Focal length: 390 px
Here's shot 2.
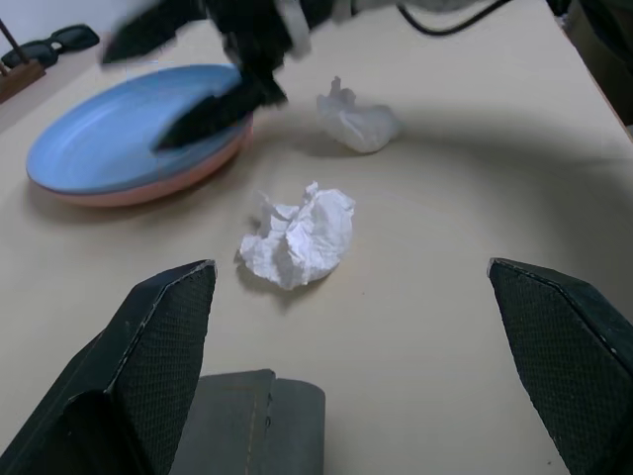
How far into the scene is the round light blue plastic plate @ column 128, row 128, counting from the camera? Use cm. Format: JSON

{"value_cm": 37.4}

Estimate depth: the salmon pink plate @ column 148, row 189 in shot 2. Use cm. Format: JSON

{"value_cm": 27.1}

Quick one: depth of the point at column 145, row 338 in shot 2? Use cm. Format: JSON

{"value_cm": 6.4}

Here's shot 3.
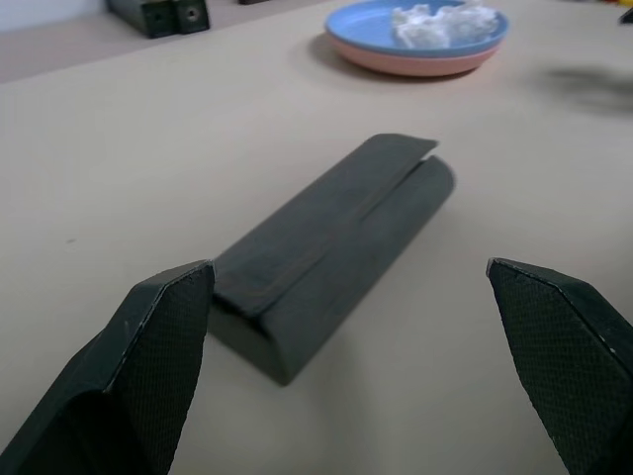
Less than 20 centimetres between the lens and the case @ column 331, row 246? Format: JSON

{"value": true}

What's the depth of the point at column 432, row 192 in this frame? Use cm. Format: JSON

{"value_cm": 21.3}

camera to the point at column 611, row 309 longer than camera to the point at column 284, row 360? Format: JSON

{"value": false}

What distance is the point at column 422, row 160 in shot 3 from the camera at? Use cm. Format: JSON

{"value_cm": 21.5}

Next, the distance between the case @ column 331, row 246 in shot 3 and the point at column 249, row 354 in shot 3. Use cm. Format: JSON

{"value_cm": 5.5}

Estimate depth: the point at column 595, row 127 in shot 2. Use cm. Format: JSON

{"value_cm": 28.7}

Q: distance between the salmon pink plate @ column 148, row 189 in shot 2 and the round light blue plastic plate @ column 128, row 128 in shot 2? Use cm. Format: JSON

{"value_cm": 14.2}

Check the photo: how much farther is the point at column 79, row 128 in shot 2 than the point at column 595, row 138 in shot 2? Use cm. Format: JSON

{"value_cm": 9.0}

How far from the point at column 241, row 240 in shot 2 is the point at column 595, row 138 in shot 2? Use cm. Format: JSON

{"value_cm": 26.1}

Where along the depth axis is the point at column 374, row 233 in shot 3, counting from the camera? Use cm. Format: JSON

{"value_cm": 18.1}

